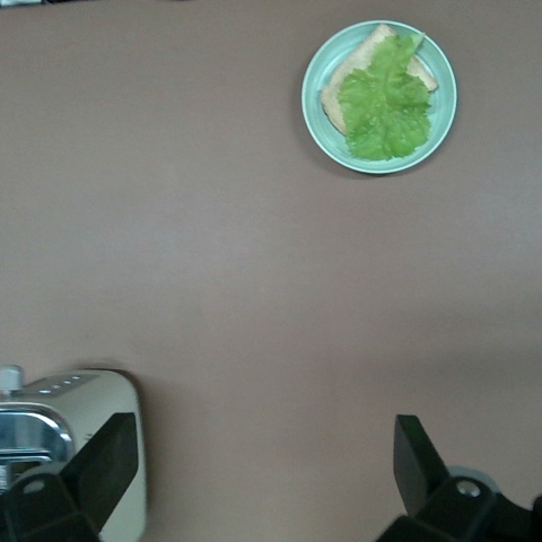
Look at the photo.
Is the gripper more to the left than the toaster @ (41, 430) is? no
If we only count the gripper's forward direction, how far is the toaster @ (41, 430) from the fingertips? About 26.1 cm.
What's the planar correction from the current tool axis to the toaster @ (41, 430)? 24.2 cm left and 11.6 cm down.
